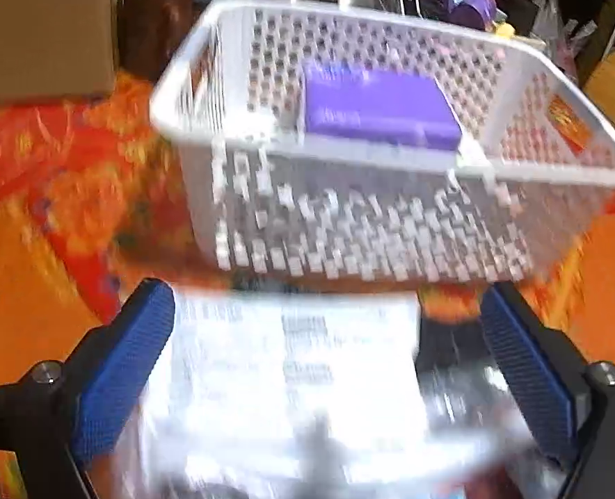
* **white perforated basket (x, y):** x=394, y=213
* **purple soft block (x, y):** x=380, y=109
